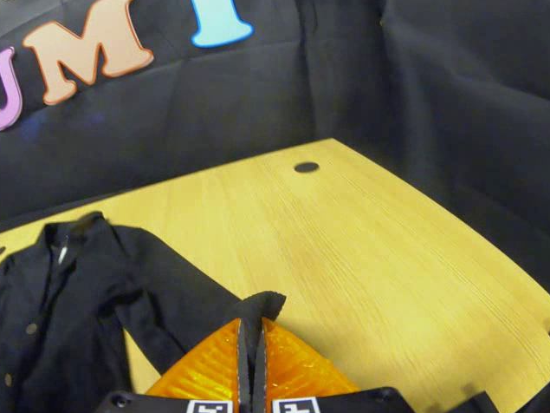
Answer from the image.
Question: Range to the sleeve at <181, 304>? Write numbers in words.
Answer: Thirty-one centimetres

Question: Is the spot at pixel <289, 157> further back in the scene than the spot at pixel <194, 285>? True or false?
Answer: True

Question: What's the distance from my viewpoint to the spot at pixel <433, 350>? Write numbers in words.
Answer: Twenty-one centimetres

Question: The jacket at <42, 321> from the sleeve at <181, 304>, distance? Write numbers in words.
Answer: Twenty-three centimetres

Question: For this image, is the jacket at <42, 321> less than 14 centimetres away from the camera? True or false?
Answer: False

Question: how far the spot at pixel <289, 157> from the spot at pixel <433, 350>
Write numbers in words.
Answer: Fifty-five centimetres

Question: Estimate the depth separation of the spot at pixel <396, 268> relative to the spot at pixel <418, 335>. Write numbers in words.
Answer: Nine centimetres

